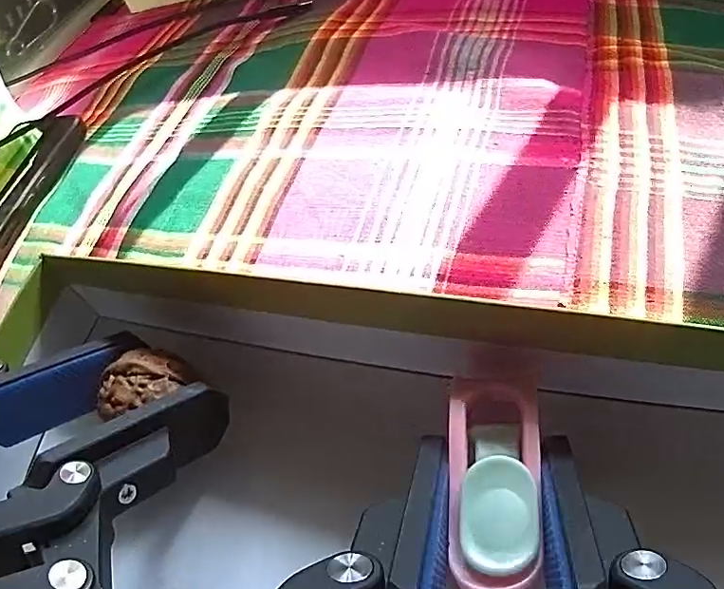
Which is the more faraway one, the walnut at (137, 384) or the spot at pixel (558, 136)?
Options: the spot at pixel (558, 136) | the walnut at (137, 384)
the spot at pixel (558, 136)
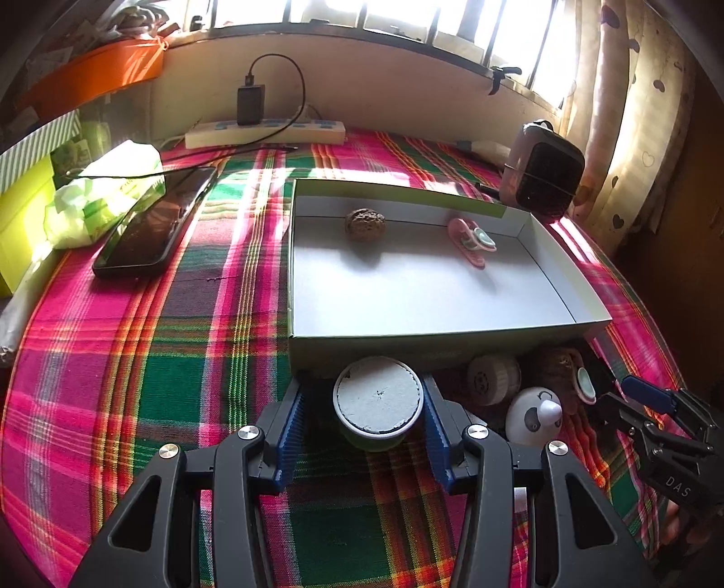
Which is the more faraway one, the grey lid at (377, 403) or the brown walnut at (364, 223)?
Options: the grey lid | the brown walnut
the brown walnut
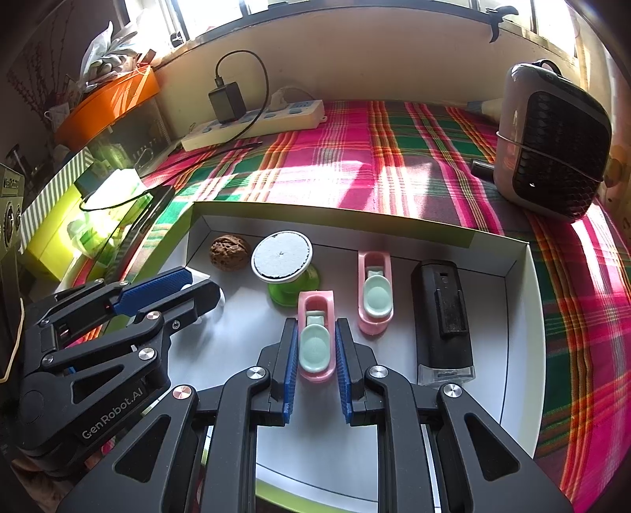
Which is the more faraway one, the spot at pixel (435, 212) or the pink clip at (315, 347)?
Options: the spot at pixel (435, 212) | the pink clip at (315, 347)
the spot at pixel (435, 212)
